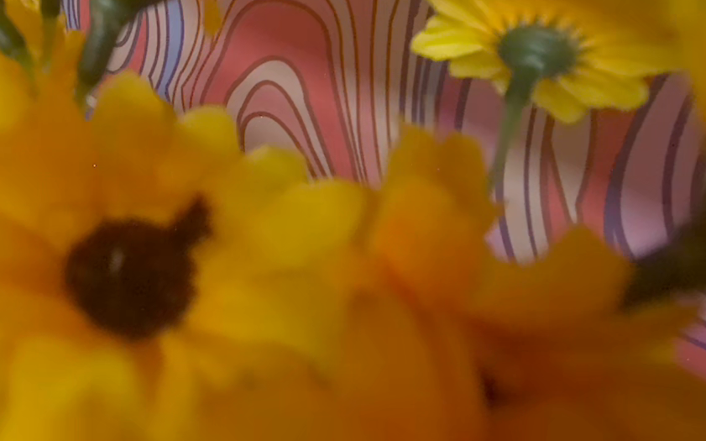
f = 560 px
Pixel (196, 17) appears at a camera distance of 479 mm.
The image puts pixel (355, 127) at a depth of 495 mm.
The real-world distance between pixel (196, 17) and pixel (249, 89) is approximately 78 mm.
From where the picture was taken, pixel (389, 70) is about 457 mm away.
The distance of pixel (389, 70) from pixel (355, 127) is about 57 mm.
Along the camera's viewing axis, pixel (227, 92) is 514 mm out.
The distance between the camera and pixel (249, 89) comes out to 506 mm.
